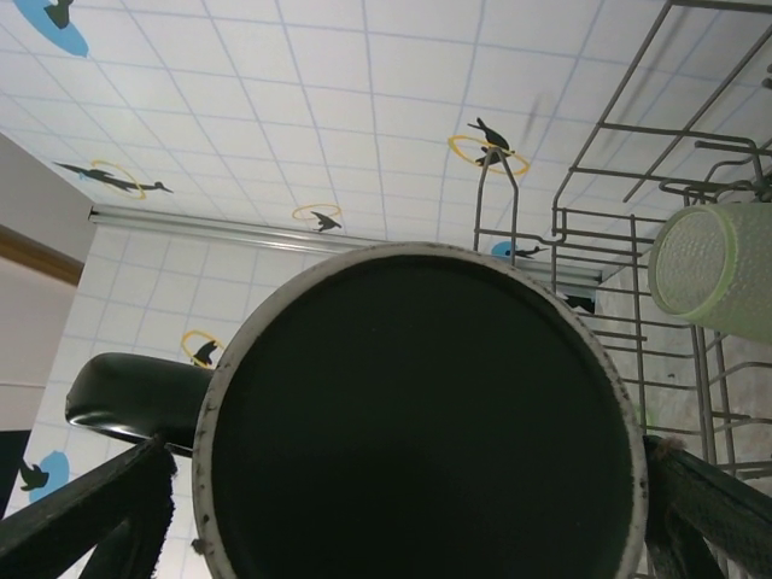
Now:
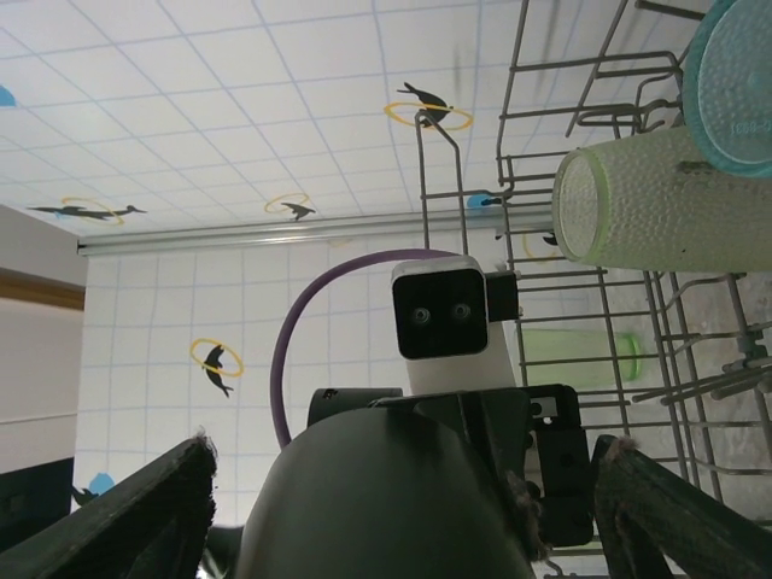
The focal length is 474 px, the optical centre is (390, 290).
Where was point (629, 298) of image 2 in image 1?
[650, 371]
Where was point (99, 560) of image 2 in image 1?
on the gripper
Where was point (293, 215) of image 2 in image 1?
[318, 226]
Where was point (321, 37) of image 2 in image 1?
[415, 56]
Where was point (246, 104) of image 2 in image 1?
[316, 105]
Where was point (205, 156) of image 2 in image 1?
[255, 148]
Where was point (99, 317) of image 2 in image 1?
[94, 288]
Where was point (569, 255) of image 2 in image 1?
[665, 308]
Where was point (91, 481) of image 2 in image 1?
[43, 458]
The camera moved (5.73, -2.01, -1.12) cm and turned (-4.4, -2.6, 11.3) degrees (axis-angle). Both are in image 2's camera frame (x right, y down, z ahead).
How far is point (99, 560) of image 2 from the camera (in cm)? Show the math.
Same point in image 1: it moves with the camera, so can't triangulate
Estimated depth ~ 6.0 cm
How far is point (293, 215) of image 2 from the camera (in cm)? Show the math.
Same point in image 1: (318, 226)
Lens distortion: small
Corrected for the turn = (318, 226) rotated by (4.4, 2.6, -11.3) degrees = (324, 203)
Disparity in x = 324 - 293 = 31 px
Pixels from centre = 324 - 390 = -66 px
Depth = (focal length * move right - pixels from centre * move ahead) / disparity = (474 * 5.73 - (-66) * (-1.12)) / 31 = (2716.02 - 73.92) / 31 = 2642.1 / 31 = 85.2 cm
